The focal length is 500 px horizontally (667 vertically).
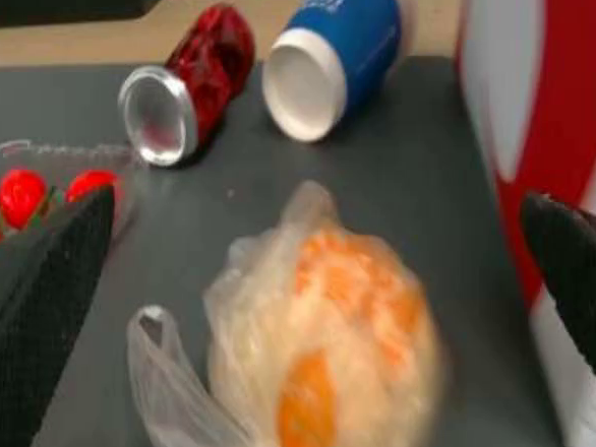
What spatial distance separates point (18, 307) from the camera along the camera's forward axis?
78 mm

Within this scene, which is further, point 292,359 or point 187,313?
point 187,313

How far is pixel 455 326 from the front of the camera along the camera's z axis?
0.218 m

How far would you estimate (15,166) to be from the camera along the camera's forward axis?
0.947 ft

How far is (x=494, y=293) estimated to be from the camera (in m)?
0.230

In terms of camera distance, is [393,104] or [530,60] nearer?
[530,60]

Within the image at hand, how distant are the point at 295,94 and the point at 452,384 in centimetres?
19.0

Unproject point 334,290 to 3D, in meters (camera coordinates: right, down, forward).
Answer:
(0.010, 0.014, 0.146)

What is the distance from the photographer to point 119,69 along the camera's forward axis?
484 millimetres

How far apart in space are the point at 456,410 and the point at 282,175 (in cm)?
16.5

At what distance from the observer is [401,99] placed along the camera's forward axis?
392mm

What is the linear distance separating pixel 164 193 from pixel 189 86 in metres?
0.054

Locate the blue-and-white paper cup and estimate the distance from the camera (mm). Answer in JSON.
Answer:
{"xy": [339, 47], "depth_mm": 326}

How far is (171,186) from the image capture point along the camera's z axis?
314mm

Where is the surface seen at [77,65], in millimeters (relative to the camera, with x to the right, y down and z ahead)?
(-234, -126, 503)

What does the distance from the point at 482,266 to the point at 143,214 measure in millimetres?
189

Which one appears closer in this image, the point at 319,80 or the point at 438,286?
the point at 438,286

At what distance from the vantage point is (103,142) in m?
0.363

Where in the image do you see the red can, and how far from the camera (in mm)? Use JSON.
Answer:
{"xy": [191, 81], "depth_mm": 313}
